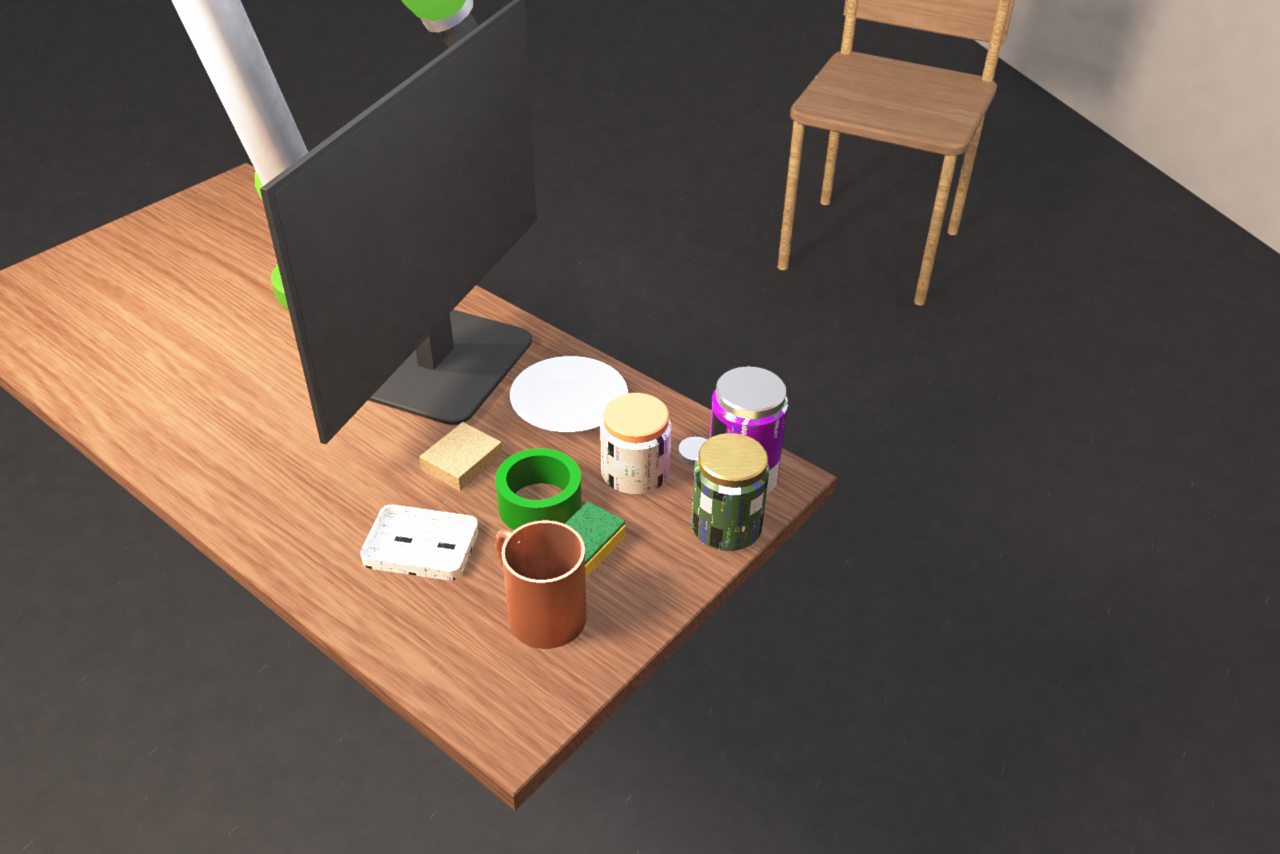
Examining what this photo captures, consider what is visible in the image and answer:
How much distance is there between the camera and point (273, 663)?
2.085 m

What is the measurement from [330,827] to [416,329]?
35.40 inches

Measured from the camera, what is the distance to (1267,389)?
271.7 centimetres

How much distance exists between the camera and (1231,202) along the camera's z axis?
3.287 m

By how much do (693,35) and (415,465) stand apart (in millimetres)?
3248

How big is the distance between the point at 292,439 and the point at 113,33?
346.5 centimetres

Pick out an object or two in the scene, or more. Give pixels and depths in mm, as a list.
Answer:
- tray (420, 542): 1320 mm

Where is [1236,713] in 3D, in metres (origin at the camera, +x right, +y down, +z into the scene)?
(1.072, 0.515, 2.029)

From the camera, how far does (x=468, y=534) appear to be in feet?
4.365

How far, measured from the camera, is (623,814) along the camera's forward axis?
1.867 m

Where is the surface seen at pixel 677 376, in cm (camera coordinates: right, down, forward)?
(9.1, -12.2, 272.7)

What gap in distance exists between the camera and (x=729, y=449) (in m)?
1.276

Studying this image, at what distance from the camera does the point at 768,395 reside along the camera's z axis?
4.278ft

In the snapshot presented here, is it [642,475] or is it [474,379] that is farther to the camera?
[474,379]

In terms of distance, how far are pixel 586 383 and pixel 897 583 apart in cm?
99.0

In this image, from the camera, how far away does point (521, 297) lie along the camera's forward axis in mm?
2965

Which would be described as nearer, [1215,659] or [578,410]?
[578,410]

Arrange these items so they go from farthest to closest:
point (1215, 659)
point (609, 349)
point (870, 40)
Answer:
point (870, 40), point (609, 349), point (1215, 659)
